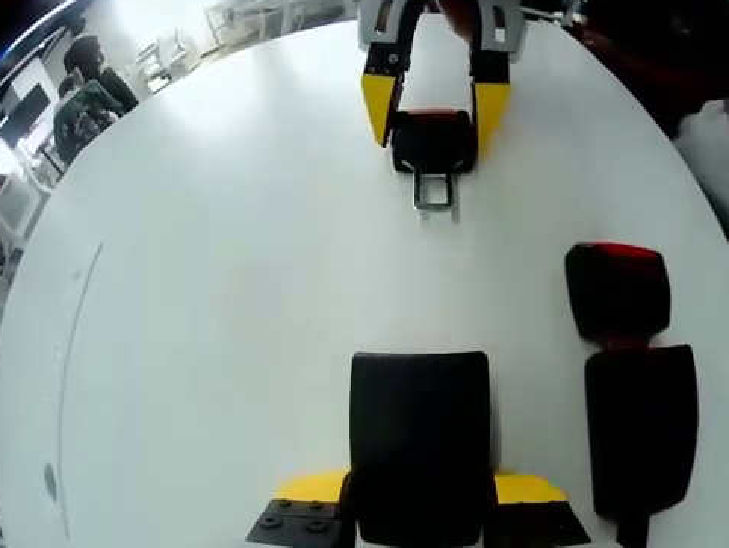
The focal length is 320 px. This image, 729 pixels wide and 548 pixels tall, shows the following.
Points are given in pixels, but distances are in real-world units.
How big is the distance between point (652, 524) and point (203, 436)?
238mm

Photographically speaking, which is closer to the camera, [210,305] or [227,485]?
[227,485]

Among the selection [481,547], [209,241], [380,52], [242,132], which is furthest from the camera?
[242,132]

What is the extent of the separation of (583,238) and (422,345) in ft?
0.362

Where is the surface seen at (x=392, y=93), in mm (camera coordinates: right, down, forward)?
(12, -107, 168)

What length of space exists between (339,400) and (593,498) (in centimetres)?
12.3

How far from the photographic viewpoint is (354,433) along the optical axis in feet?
0.329

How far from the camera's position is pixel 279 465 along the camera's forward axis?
128 millimetres

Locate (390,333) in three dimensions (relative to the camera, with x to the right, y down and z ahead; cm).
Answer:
(1.2, 2.8, 14.7)

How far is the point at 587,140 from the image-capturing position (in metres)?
0.188

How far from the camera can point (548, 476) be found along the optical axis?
0.100 meters

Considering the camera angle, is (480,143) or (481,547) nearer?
(481,547)

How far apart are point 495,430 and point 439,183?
0.139 meters

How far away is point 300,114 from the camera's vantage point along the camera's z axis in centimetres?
25.9

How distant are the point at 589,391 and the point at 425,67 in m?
0.308

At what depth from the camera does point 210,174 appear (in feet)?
0.806

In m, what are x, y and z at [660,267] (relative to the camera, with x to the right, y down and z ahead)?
(0.136, -0.009, 0.103)

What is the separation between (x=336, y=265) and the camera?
171 millimetres

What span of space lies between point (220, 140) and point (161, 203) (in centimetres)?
8.1

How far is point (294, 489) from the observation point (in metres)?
0.081

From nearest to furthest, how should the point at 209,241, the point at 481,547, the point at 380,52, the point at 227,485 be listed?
the point at 481,547 → the point at 227,485 → the point at 380,52 → the point at 209,241

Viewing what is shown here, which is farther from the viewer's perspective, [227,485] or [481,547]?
[227,485]

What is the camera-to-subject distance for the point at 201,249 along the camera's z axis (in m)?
0.204
